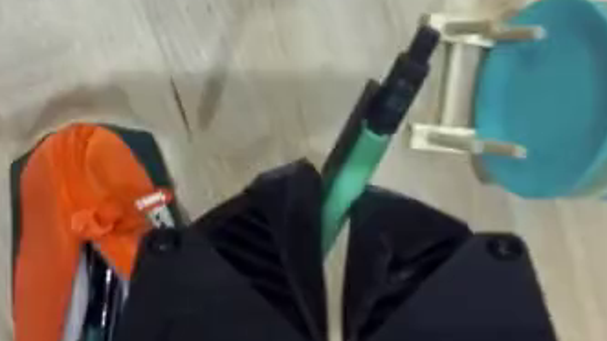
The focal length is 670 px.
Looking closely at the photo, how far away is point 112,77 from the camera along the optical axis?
373 millimetres

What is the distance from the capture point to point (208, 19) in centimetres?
38.0

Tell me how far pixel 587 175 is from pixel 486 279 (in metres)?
0.225

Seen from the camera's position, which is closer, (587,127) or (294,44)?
(587,127)

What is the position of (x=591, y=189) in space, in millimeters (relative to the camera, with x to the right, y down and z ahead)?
(150, 10, 345)

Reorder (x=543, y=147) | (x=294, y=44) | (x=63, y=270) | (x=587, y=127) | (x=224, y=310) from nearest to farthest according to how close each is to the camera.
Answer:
(x=224, y=310) < (x=63, y=270) < (x=587, y=127) < (x=543, y=147) < (x=294, y=44)

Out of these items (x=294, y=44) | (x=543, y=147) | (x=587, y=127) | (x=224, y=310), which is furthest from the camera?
(x=294, y=44)

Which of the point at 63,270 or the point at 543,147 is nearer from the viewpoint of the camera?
the point at 63,270

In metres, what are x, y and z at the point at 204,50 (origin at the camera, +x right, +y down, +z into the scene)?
(-0.056, -0.069, 0.382)

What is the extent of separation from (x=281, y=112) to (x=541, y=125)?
0.489 feet

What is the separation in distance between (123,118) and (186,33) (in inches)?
2.32

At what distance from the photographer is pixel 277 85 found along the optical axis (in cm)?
39.6

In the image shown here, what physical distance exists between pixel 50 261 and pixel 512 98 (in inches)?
10.40

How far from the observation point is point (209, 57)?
38.4 centimetres

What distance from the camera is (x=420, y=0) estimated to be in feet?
1.339

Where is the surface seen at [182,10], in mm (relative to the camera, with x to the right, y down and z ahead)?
(-68, -90, 376)

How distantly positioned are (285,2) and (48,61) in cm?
13.4

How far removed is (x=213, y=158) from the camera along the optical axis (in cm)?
39.4

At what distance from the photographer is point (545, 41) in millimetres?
366

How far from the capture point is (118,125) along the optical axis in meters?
0.378

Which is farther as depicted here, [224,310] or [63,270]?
[63,270]

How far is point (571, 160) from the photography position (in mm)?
344

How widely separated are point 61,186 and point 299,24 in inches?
6.58
